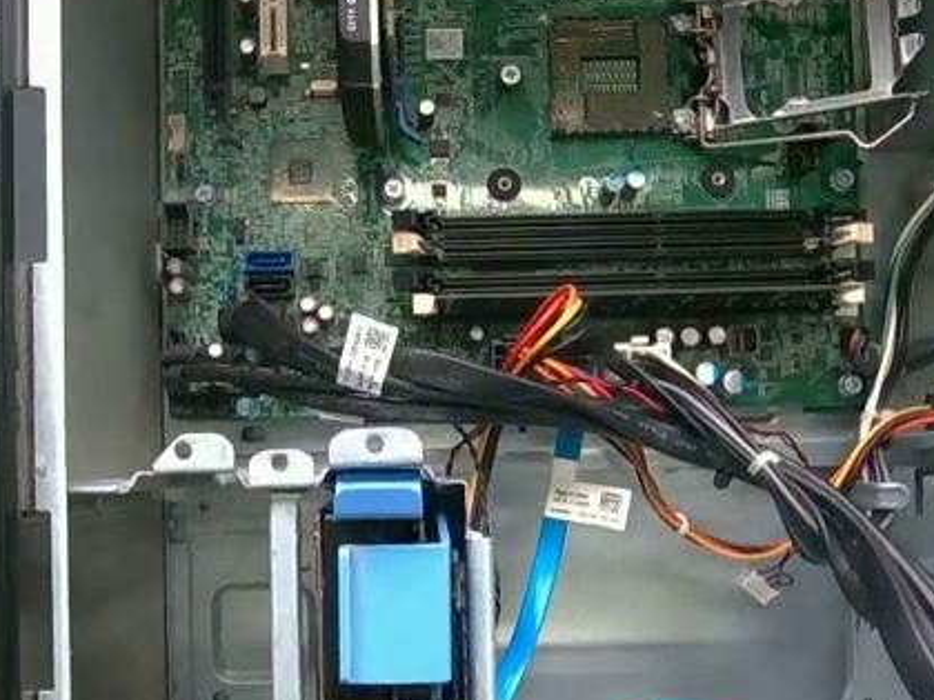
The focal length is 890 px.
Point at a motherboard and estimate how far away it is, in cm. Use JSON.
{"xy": [572, 121], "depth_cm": 30.7}
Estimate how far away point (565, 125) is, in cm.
30.7
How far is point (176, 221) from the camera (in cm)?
30.1
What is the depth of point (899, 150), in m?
0.315
